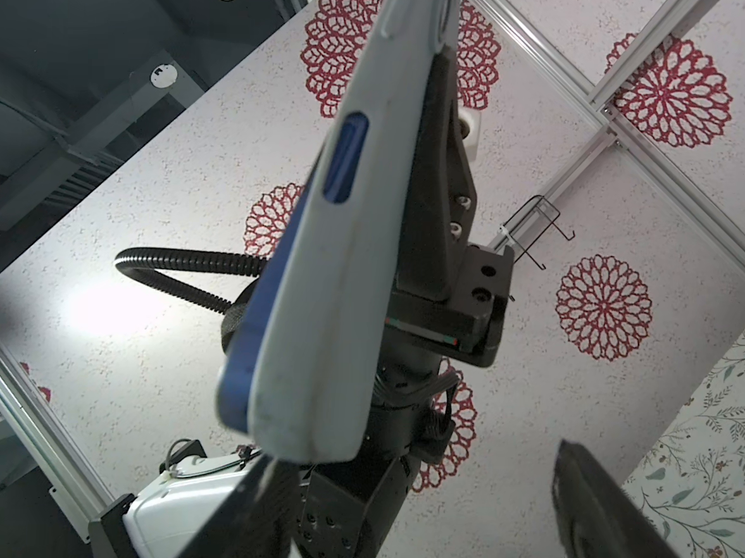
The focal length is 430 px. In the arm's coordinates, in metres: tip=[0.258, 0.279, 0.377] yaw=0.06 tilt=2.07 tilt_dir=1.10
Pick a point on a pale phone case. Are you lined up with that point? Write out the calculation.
Pale phone case: pixel (351, 251)
Spot straight below the gripper: (424, 467)
Error right in the picture: about 0.018 m (measured parallel to the ground, though from here the point appears left of the landing spot)
Error up in the picture: about -0.023 m (measured parallel to the ground, though from here the point appears above the landing spot)
Picture right, in the arm's axes = (cos(yaw), sin(yaw)) = (cos(0.06), sin(0.06)) = (0.998, 0.060)
Picture up, in the arm's axes = (-sin(yaw), cos(yaw)) = (-0.060, 0.998)
Move = error right * picture right + error up * picture up = 0.018 * (0.998, 0.060) + (-0.023) * (-0.060, 0.998) = (0.019, -0.022) m
Goal = tip + move = (0.258, 0.279) + (0.019, -0.022) = (0.277, 0.257) m
Distance to move = sqrt(0.019^2 + (-0.022)^2) = 0.029 m
Lined up (within 0.02 m)? 0.029 >= 0.02, so no
